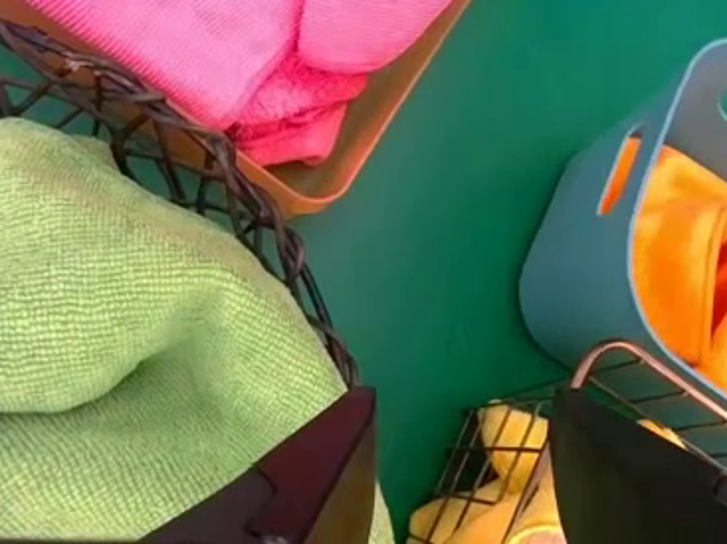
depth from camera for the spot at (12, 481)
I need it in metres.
0.160
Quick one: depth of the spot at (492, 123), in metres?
0.418
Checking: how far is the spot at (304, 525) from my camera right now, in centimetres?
6.1
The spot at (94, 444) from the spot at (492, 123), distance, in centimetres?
32.3
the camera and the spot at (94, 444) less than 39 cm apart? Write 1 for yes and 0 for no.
1
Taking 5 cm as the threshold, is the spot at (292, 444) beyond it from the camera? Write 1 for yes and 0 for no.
1
